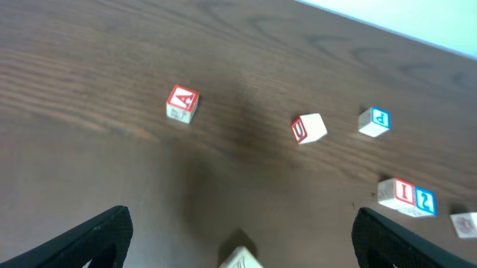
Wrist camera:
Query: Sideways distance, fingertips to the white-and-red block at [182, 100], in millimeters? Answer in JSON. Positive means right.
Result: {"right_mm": -66}
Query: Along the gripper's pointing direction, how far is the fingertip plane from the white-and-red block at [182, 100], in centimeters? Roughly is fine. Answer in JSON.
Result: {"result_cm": 20}
